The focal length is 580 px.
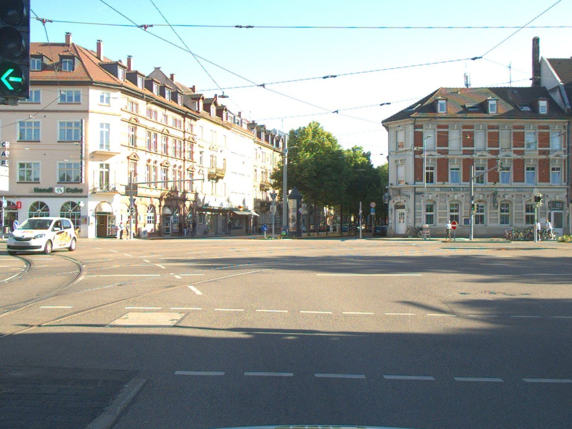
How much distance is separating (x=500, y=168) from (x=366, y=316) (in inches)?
1593

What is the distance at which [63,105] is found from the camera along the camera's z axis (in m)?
56.0

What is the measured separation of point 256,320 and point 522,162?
54.1m

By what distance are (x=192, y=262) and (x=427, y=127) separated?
4247cm

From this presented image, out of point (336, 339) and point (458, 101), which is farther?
point (458, 101)

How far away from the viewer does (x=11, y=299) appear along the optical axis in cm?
1019

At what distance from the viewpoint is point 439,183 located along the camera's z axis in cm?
5641

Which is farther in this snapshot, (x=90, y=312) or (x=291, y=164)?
(x=291, y=164)

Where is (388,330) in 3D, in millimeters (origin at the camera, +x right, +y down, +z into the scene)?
(1397, 1515, 7892)

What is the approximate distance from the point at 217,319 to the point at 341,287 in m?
4.47

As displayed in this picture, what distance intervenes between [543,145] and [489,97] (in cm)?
692

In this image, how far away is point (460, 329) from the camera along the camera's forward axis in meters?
8.09

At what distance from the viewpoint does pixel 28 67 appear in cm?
477

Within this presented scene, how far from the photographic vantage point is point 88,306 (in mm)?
9446

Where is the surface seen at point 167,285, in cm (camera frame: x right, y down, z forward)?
(-259, 147, 1263)

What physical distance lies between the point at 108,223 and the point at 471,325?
5306 centimetres

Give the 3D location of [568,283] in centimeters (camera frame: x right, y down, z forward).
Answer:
(687, 159, 1400)

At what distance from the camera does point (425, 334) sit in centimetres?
774

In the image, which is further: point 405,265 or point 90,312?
point 405,265

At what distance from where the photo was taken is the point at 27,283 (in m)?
12.8

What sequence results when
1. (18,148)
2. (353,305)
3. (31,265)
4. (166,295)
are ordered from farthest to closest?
(18,148) → (31,265) → (166,295) → (353,305)

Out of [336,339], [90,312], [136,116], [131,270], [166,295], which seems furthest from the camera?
[136,116]

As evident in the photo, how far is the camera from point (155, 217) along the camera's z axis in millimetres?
65485
